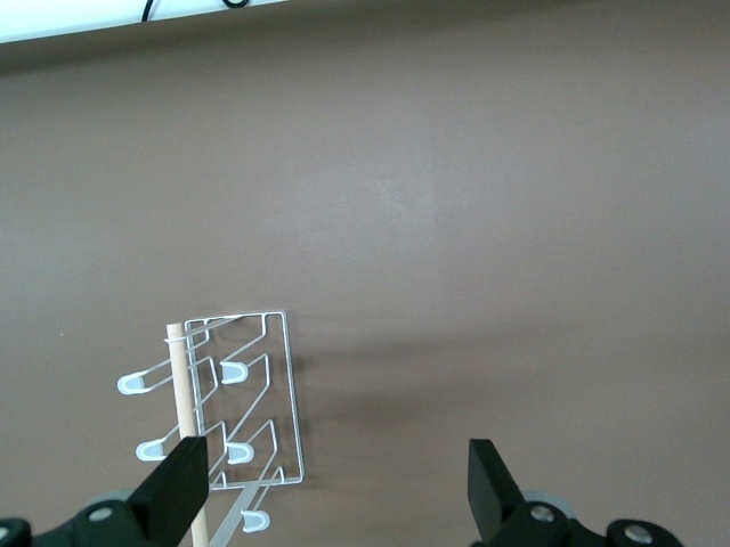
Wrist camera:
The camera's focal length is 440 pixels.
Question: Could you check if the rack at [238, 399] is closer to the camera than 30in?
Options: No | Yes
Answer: Yes

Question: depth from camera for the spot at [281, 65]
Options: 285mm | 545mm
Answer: 545mm

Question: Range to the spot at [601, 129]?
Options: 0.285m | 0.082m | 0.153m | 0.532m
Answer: 0.532m

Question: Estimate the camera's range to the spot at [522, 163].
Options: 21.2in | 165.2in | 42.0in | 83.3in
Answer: 21.2in

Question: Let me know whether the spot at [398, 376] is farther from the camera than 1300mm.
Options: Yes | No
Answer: No

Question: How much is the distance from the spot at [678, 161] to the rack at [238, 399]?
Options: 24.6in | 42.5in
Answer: 24.6in

